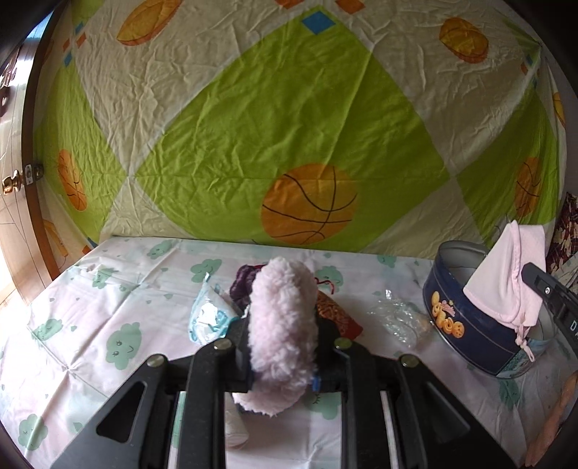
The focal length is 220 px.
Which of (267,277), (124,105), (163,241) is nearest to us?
(267,277)

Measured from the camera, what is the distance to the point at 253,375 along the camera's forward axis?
2.79 inches

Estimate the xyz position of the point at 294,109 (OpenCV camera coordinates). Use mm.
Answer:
(16, -184, 256)

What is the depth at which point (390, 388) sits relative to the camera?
0.062m

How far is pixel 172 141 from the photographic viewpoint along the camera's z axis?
284mm

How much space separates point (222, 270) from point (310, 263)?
14.1cm

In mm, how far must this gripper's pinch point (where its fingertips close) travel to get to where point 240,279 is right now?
84

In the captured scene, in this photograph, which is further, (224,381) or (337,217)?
(337,217)

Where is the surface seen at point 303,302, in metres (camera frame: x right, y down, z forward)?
(0.009, 0.024, 0.091)

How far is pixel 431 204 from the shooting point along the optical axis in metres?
0.326

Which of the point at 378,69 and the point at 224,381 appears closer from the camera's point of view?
the point at 224,381

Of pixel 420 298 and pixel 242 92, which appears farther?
pixel 420 298

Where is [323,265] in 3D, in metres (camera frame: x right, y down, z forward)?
(0.066, 0.031, 0.357)

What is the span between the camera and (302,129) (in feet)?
0.882

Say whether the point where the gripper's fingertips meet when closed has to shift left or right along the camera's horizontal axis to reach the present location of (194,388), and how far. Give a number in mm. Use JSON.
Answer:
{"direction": "left", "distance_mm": 27}

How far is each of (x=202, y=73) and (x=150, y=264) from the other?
0.317 meters

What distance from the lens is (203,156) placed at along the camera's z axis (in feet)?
0.962

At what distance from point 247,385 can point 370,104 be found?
1.087 ft

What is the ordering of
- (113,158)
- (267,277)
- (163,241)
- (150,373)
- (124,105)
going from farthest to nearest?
(163,241), (113,158), (124,105), (267,277), (150,373)

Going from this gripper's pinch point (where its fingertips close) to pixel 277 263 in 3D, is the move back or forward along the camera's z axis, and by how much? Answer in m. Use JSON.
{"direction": "back", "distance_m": 0.023}

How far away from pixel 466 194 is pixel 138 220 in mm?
652

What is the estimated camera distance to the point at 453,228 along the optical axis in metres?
0.351

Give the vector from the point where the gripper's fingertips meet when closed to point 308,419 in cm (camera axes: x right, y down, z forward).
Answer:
(2.1, 10.6, 0.8)

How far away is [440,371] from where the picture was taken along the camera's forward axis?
16.4 centimetres

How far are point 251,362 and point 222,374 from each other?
0.040ft

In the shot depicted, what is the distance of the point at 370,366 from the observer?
64 millimetres

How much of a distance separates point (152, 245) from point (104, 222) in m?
0.166
